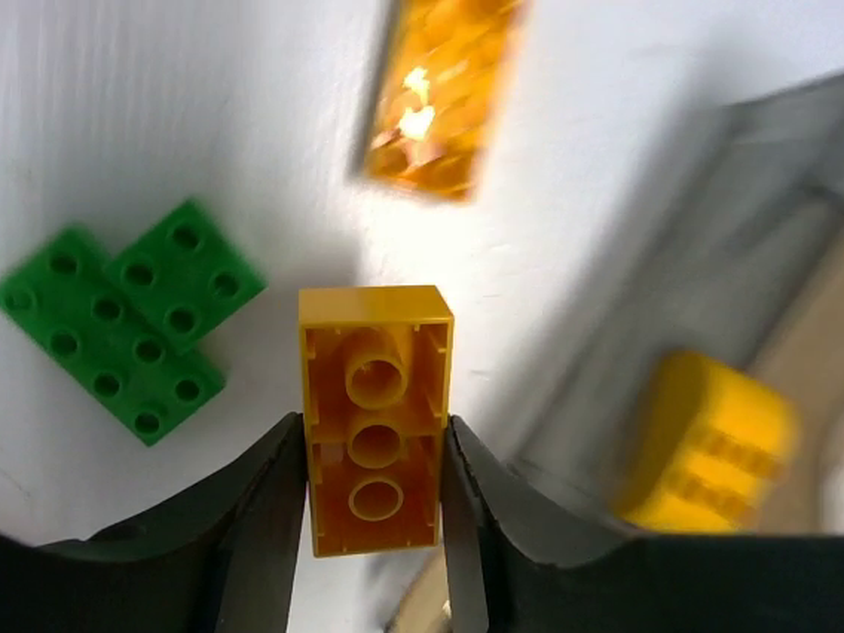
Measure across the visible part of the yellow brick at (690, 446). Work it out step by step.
Actual size ~ 4.7 cm
Edge pixels: (636, 431), (780, 472)
Apparent size = sqrt((780 - 636)**2 + (472 - 431)**2) = 150 px
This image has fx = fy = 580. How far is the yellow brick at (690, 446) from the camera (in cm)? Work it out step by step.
Depth = focal length * actual size / apparent size = 580 * 4.7 / 150 = 18.2 cm
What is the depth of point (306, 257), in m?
0.183
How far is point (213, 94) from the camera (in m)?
0.164
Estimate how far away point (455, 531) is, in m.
0.114
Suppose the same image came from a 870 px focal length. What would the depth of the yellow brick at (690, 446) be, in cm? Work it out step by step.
Depth = focal length * actual size / apparent size = 870 * 4.7 / 150 = 27.3 cm
